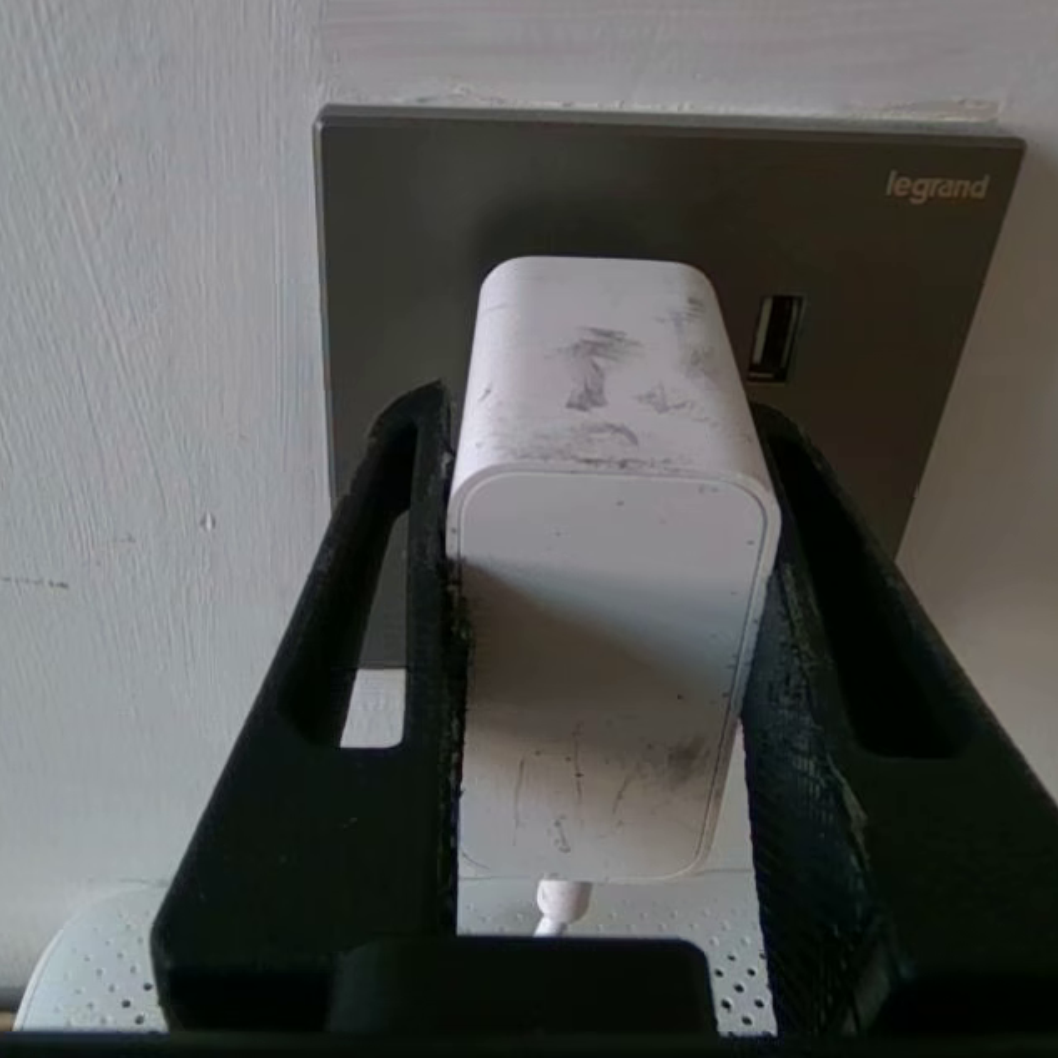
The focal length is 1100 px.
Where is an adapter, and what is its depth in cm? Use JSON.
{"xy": [611, 559], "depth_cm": 10.1}
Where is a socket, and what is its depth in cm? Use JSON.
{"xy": [860, 272], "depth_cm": 14.3}
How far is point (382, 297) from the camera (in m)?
0.142
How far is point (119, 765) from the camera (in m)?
0.200
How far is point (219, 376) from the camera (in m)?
0.158
